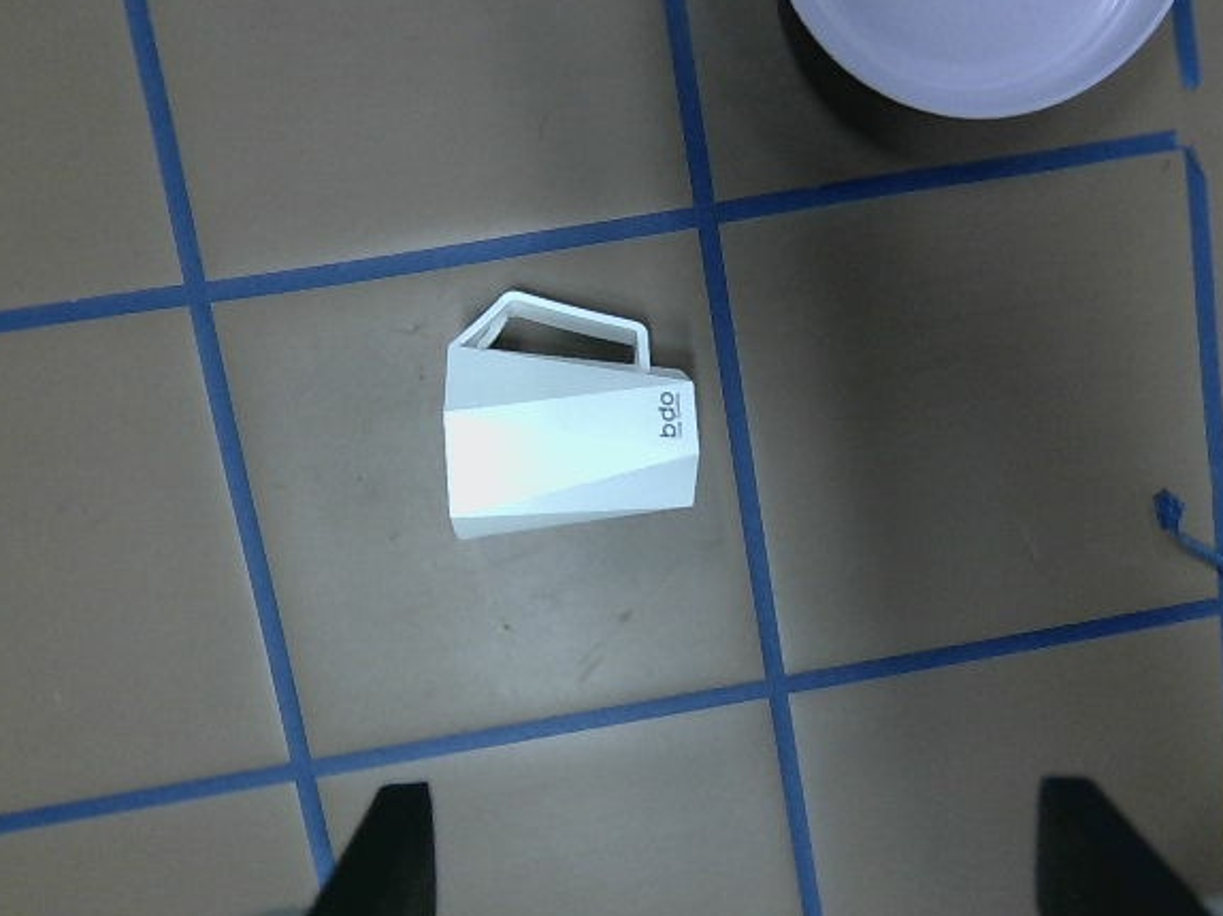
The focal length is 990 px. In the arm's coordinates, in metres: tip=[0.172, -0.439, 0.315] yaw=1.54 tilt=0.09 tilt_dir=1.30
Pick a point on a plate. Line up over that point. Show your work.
Plate: pixel (968, 20)
Where the gripper would land: (639, 494)
Error right in the image ~ 0.160 m
Error up in the image ~ 0.211 m
Image right, in the arm's axes = (cos(yaw), sin(yaw)) = (cos(1.54), sin(1.54)) = (0.031, 1.000)
Image up, in the arm's axes = (-sin(yaw), cos(yaw)) = (-1.000, 0.031)
Move = error right * image right + error up * image up = 0.160 * (0.031, 1.000) + 0.211 * (-1.000, 0.031) = (-0.206, 0.167) m
New position = tip + move = (0.172, -0.439) + (-0.206, 0.167) = (-0.034, -0.272) m
Length of the move = sqrt((-0.206)**2 + 0.167**2) = 0.265 m
Lined up before the move (within 0.02 m)? 0.265 >= 0.02, so no
